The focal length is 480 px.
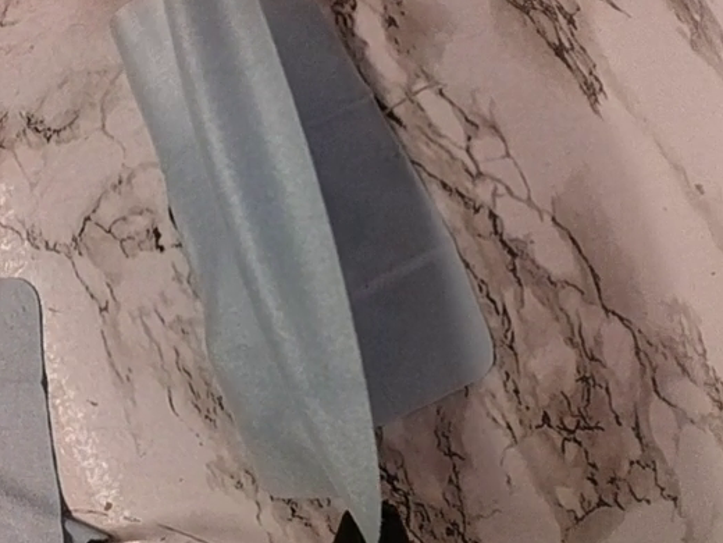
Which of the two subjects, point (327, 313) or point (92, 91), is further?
point (92, 91)

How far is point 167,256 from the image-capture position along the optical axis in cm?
12.2

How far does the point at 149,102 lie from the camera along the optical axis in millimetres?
121

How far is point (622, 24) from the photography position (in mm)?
158

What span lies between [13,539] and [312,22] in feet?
0.604

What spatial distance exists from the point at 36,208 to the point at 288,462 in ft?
0.334

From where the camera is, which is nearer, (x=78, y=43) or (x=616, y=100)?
(x=78, y=43)

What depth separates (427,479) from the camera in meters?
0.128

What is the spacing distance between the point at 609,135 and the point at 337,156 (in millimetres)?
97

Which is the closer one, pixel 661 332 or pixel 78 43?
pixel 78 43

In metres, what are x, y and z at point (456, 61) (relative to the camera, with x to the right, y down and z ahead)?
(0.030, -0.067, 0.142)

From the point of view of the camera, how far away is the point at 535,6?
15.1 cm

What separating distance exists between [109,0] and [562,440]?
0.668ft

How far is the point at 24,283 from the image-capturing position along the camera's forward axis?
0.373 ft

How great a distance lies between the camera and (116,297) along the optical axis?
0.119 m

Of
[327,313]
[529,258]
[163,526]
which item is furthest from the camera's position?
[529,258]

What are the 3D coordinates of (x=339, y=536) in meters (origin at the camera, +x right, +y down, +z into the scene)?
(-0.004, 0.048, 0.078)

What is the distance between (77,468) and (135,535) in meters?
0.025

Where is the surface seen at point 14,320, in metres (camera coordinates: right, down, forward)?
(-0.099, 0.013, 0.112)

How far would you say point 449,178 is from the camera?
0.451ft

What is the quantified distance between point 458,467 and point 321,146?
0.099 m

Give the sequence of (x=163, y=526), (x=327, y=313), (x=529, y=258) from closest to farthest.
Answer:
(x=327, y=313) → (x=163, y=526) → (x=529, y=258)

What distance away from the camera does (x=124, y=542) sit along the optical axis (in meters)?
0.111
